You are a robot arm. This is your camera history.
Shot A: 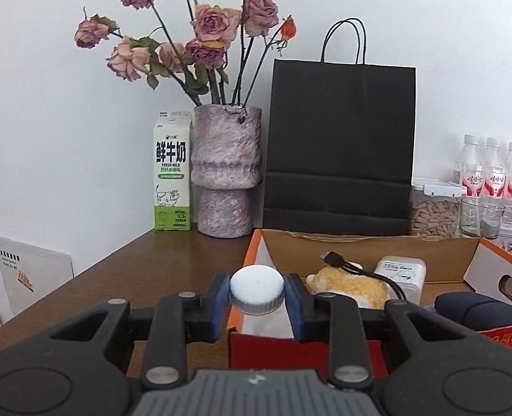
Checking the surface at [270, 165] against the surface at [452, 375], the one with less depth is the surface at [452, 375].
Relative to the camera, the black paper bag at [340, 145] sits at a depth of 525 mm.
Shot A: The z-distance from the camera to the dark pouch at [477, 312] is 250 mm.
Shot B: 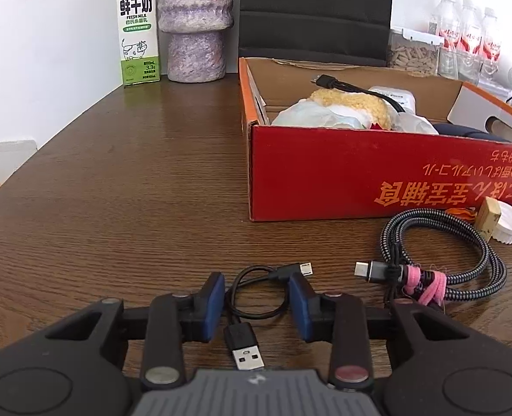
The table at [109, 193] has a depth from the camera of 251 mm.
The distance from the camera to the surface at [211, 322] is 102 mm.
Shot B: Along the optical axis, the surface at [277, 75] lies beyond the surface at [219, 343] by 227 mm.
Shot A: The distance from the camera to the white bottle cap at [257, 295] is 130 mm.
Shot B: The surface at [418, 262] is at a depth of 191 mm.
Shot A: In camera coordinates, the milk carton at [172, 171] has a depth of 605 mm.
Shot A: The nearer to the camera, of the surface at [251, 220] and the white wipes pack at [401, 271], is the white wipes pack at [401, 271].
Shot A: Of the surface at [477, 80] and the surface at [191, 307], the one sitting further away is the surface at [477, 80].
